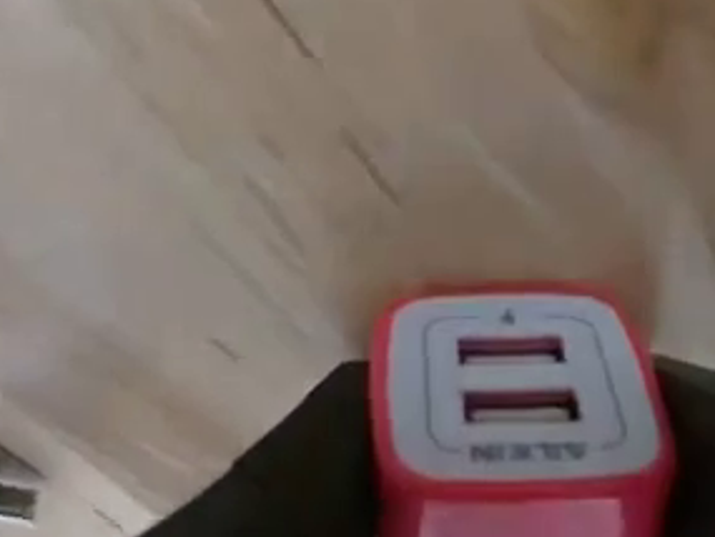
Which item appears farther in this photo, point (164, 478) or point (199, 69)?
point (164, 478)

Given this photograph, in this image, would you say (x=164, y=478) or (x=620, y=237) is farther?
(x=164, y=478)

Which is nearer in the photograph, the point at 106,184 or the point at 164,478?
the point at 106,184

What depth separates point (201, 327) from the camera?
0.355ft

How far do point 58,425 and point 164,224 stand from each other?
0.041m

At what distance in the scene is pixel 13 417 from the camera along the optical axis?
0.120m

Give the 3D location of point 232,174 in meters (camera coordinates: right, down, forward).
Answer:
(-0.014, -0.011, 0.094)

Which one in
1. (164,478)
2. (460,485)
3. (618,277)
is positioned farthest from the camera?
(164,478)

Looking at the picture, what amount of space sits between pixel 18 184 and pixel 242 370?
3.7 centimetres

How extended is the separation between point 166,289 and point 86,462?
0.038 metres

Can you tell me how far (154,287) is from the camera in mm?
104

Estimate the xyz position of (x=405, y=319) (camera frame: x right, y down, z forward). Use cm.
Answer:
(0.6, 0.6, 9.6)

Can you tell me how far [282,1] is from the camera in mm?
81

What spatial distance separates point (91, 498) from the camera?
0.431ft

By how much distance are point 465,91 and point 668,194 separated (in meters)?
0.027

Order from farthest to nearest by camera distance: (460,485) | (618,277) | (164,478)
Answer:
(164,478), (618,277), (460,485)

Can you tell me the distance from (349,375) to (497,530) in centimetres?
2.7

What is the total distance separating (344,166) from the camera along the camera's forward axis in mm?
92

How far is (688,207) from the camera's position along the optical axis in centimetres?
9.3

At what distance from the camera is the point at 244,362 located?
112 millimetres

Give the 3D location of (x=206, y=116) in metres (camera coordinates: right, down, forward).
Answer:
(-0.016, -0.017, 0.089)

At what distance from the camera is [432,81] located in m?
0.085

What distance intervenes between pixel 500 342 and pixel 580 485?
0.021 meters
